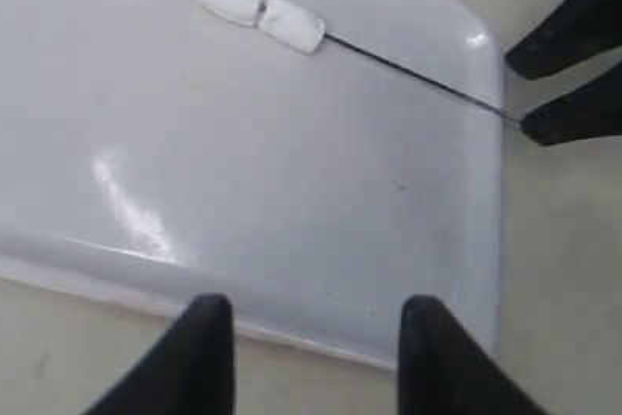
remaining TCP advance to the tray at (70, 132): 16.5 cm
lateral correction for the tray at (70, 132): left
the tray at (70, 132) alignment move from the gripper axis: 9.0 cm to the left, 2.3 cm down
